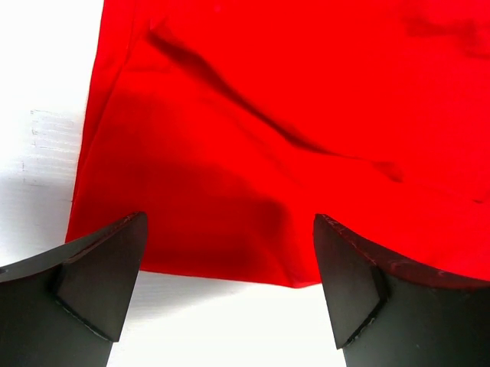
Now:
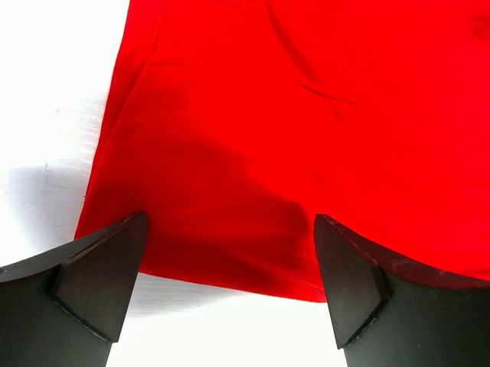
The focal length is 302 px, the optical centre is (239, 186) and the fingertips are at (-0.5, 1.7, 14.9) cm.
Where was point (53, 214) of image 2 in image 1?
[34, 213]
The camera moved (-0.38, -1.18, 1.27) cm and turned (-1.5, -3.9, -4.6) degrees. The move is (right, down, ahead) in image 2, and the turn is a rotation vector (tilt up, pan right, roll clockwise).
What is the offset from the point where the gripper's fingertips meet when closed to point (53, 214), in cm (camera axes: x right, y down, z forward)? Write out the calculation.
Match in image 1: (34, 213)
Lens distortion: small
With the camera's turn undone = (34, 213) rotated by (1.5, 3.9, 4.6) degrees = (62, 189)
Parallax in y = 189 - 214 = -25 px
Pixels from centre = 189 - 186 = 3 px
Depth = (focal length * move down - pixels from centre * move ahead) / parallax = (302 * (-1.18) - 3 * 1.27) / (-25) = (-356.36 - 3.81) / (-25) = -360.17 / (-25) = 14.4 cm
Right of the camera = (x - centre x) * depth / focal length = (53 - 239) * 14.4 / 302 = -8.9 cm
Down from the camera = (y - centre y) * depth / focal length = (214 - 186) * 14.4 / 302 = 1.3 cm
Offset = (right, down, depth) - fingertips = (-8.9, 1.3, 14.4) - (-0.5, 1.7, 14.9) = (-8.4, -0.4, -0.5) cm
If I closed now, would that point be between the fingertips? no
